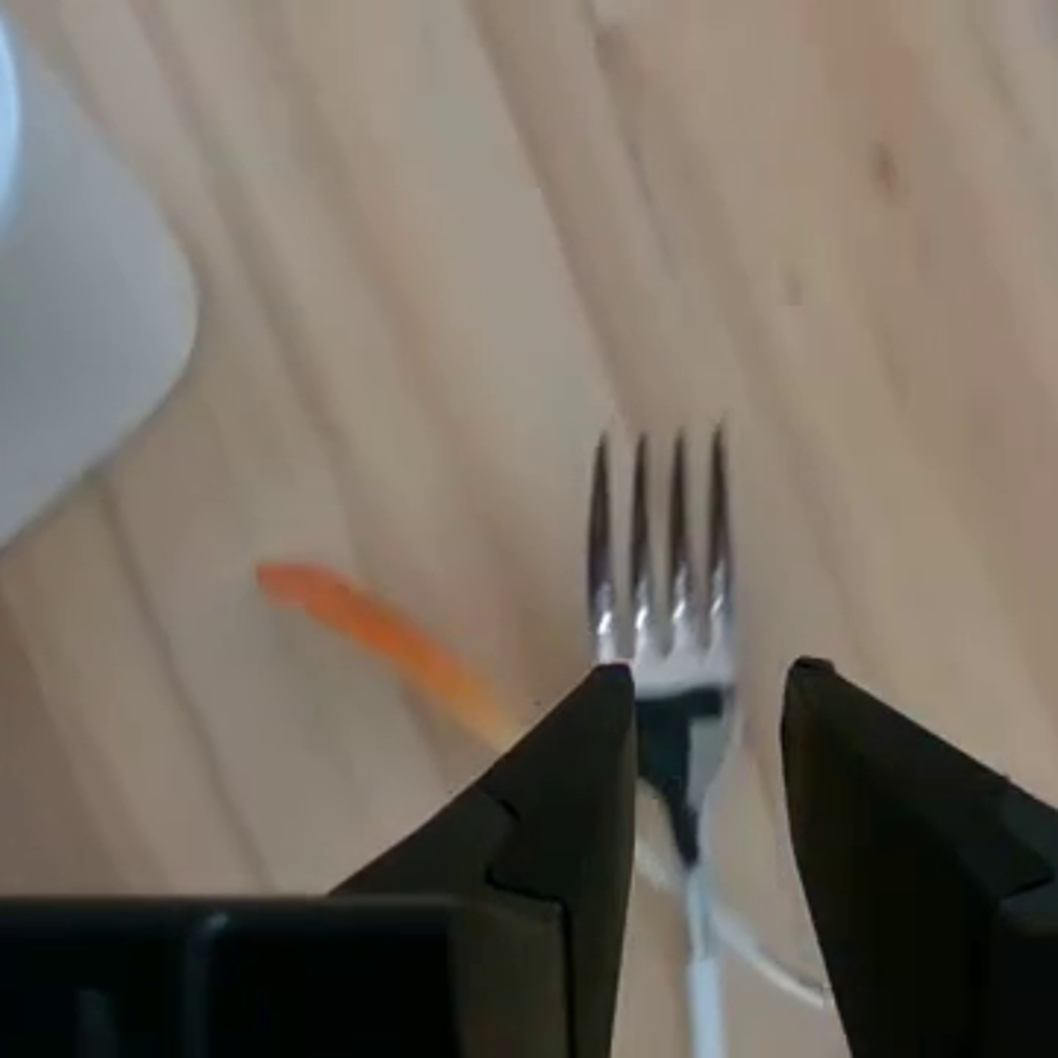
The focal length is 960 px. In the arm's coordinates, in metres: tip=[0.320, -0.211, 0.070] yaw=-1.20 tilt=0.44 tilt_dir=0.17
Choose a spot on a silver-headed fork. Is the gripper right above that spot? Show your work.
Silver-headed fork: pixel (665, 639)
Spot straight below the gripper: (657, 662)
Error right in the image ≈ 0.001 m
Error up in the image ≈ 0.004 m
Image right, in the arm's axes = (cos(yaw), sin(yaw)) = (cos(-1.20), sin(-1.20)) = (0.362, -0.932)
Image up, in the arm's axes = (-sin(yaw), cos(yaw)) = (0.932, 0.362)
Move = error right × image right + error up × image up = 0.001 × (0.362, -0.932) + 0.004 × (0.932, 0.362) = (0.004, 0.001) m
Goal = tip + move = (0.320, -0.211) + (0.004, 0.001) = (0.324, -0.210) m
Distance to move = √(0.004² + 0.001²) = 0.004 m
Lined up (within 0.02 m)? 0.004 < 0.02, so yes
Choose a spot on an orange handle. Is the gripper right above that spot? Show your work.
Orange handle: pixel (377, 636)
Spot straight below the gripper: (657, 662)
Error right in the image ≈ -0.052 m
Error up in the image ≈ 0.004 m
Image right, in the arm's axes = (cos(yaw), sin(yaw)) = (cos(-1.20), sin(-1.20)) = (0.362, -0.932)
Image up, in the arm's axes = (-sin(yaw), cos(yaw)) = (0.932, 0.362)
Move = error right × image right + error up × image up = -0.052 × (0.362, -0.932) + 0.004 × (0.932, 0.362) = (-0.015, 0.050) m
Goal = tip + move = (0.320, -0.211) + (-0.015, 0.050) = (0.305, -0.161) m
Distance to move = √((-0.015)² + 0.050²) = 0.052 m
Lined up (within 0.02 m)? 0.052 ≥ 0.02, so no
